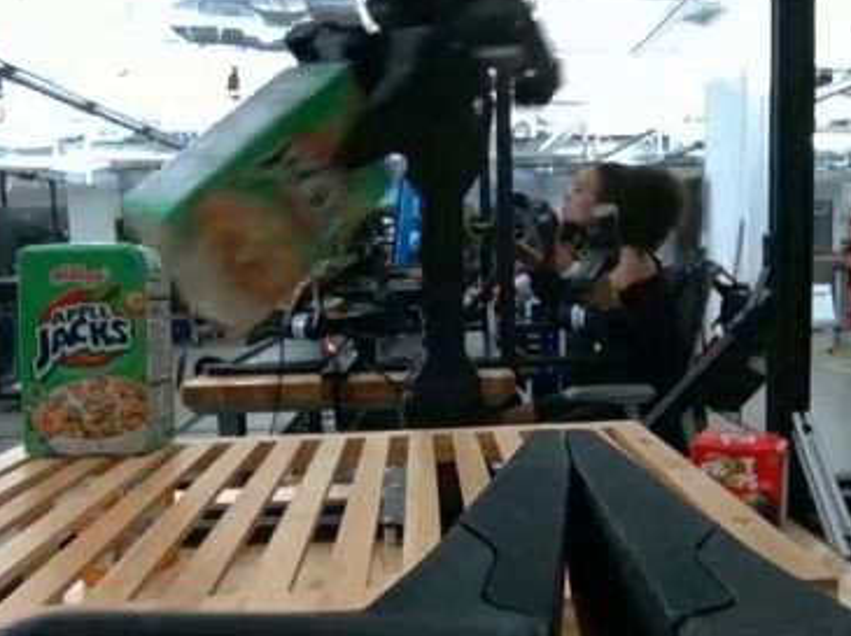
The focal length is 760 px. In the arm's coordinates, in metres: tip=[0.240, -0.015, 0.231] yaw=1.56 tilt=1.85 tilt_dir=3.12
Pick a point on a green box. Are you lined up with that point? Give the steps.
Green box: at (94, 290)
Going straight down, the gripper lands: below the picture
Gap right in the picture ≈ -0.215 m
Gap up in the picture ≈ 0.272 m
Picture right, in the arm's axes = (cos(yaw), sin(yaw)) = (cos(1.56), sin(1.56)) = (0.011, 1.000)
Picture up, in the arm's axes = (-sin(yaw), cos(yaw)) = (-1.000, 0.011)
Move = gap right × picture right + gap up × picture up = -0.215 × (0.011, 1.000) + 0.272 × (-1.000, 0.011) = (-0.274, -0.212) m
Goal = tip + move = (0.240, -0.015) + (-0.274, -0.212) = (-0.034, -0.227) m
Distance to move = √((-0.274)² + (-0.212)²) = 0.346 m
Lined up (within 0.02 m)? 0.346 ≥ 0.02, so no
